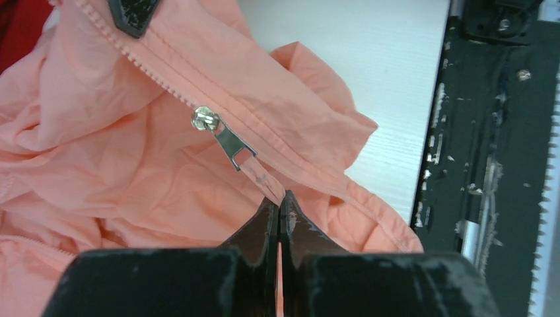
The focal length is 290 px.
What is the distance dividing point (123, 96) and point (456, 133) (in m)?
0.299

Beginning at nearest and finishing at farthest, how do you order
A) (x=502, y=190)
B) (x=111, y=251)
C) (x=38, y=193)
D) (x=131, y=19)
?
(x=111, y=251) → (x=131, y=19) → (x=38, y=193) → (x=502, y=190)

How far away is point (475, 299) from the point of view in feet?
0.099

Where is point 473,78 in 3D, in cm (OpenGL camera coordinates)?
(19.4, 8.3, -29.1)

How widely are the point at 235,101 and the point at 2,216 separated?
283mm

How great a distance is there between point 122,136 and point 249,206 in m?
0.127

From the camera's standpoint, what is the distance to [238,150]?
0.403ft

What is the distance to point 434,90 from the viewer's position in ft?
0.963

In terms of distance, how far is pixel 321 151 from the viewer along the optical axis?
0.571 feet

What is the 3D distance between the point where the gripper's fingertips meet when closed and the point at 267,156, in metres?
0.022

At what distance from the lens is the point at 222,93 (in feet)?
0.437

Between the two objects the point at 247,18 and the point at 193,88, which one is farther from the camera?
the point at 247,18

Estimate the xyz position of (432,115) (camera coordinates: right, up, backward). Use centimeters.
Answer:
(15.2, 4.5, -29.1)

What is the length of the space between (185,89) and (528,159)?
12.72 inches

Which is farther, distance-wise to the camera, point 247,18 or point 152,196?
point 247,18

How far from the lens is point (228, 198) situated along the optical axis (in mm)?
278

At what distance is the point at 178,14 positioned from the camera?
0.127 m

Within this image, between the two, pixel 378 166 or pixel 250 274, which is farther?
pixel 378 166

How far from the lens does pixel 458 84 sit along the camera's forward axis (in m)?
0.292

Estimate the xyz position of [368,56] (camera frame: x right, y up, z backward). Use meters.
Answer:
(0.089, 0.109, -0.301)

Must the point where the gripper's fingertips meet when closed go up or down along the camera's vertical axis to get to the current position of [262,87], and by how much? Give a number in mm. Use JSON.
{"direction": "up", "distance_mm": 54}

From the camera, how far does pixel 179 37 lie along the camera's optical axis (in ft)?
0.419

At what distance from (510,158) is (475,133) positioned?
40 mm

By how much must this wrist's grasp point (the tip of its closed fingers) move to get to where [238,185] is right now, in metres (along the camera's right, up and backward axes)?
(-0.042, -0.006, -0.121)

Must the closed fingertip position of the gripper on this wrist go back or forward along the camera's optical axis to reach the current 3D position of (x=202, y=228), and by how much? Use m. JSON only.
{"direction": "forward", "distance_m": 0.118}

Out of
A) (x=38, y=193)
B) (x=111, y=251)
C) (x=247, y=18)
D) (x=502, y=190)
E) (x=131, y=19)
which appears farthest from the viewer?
(x=247, y=18)

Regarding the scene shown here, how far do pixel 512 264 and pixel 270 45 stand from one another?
0.325 m
